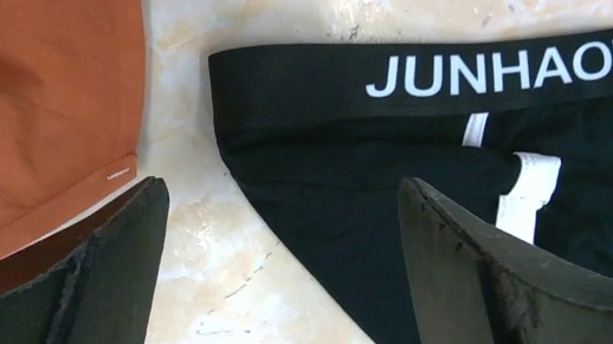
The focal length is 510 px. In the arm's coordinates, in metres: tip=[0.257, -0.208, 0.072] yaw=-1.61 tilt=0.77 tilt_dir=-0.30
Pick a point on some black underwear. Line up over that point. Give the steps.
Black underwear: pixel (592, 134)
Going straight down, the gripper lands at: (251, 159)
Gap right in the picture ≈ 0.159 m
Gap up in the picture ≈ 0.004 m
Picture right, in the arm's axes = (cos(yaw), sin(yaw)) = (cos(-1.61), sin(-1.61)) = (-0.039, -0.999)
Picture up, in the arm's axes = (-sin(yaw), cos(yaw)) = (0.999, -0.039)
Move = gap right × picture right + gap up × picture up = 0.159 × (-0.039, -0.999) + 0.004 × (0.999, -0.039) = (-0.002, -0.159) m
Target = tip + move = (0.257, -0.208) + (-0.002, -0.159) = (0.255, -0.367) m
Length of the move = √((-0.002)² + (-0.159)²) = 0.159 m
Lined up to begin with (within 0.02 m)? 0.159 ≥ 0.02, so no
